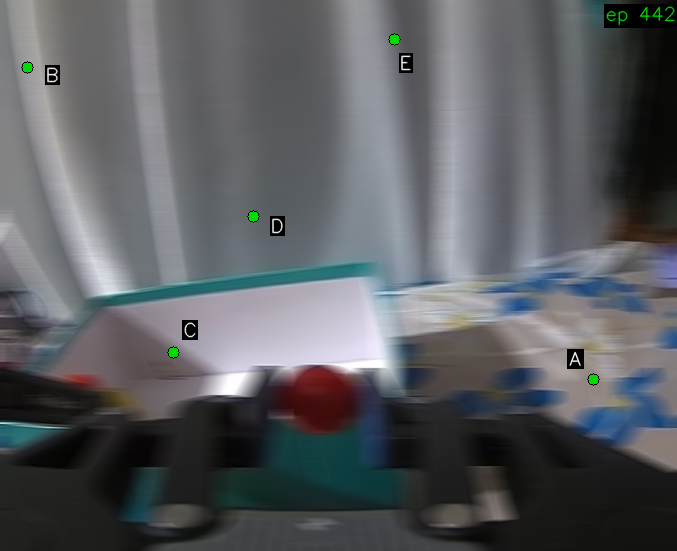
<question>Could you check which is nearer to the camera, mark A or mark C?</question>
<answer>mark A</answer>
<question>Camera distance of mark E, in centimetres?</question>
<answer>~47.4 cm</answer>
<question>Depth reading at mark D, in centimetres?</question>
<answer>~56.2 cm</answer>
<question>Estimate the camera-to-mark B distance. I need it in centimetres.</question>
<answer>~42.8 cm</answer>
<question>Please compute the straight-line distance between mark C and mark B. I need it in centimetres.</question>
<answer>~38.4 cm</answer>
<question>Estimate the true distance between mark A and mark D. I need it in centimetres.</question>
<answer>~41.9 cm</answer>
